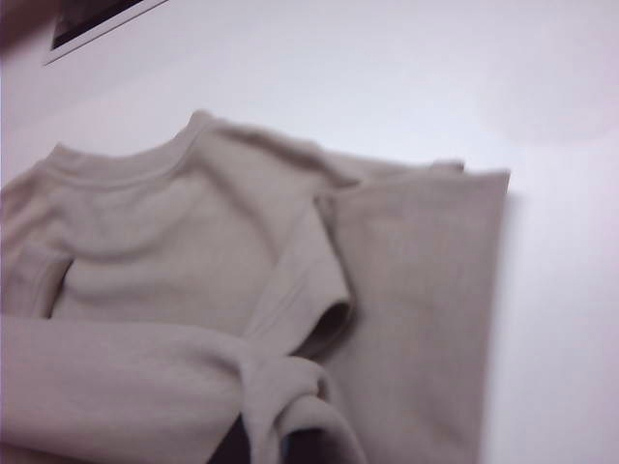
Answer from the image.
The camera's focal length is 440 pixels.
Prompt: What distance separates point (239, 442) from the camera?
Response: 79 mm.

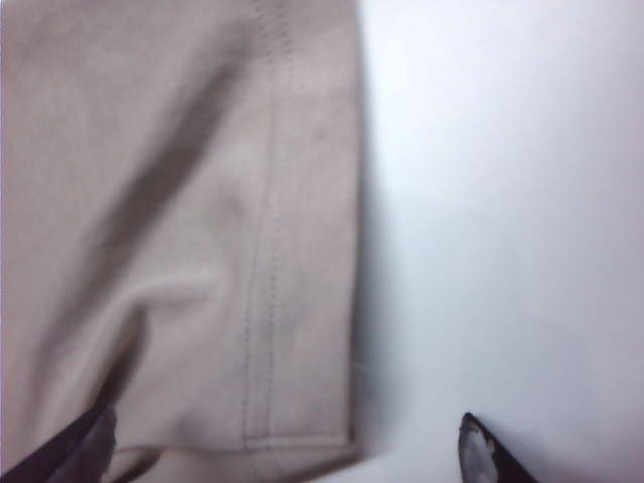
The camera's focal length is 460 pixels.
Prompt: What distance separates point (419, 417) from the camera?
Response: 113 mm.

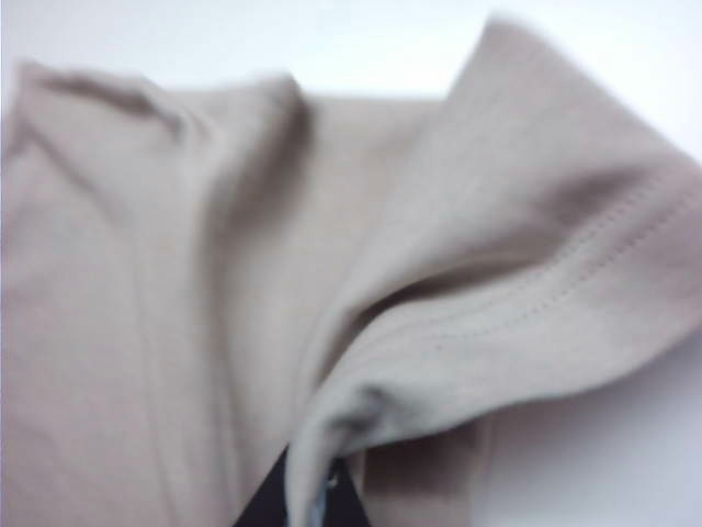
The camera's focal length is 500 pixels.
Prompt: What distance separates point (666, 68) from the camera?
Response: 130 mm.

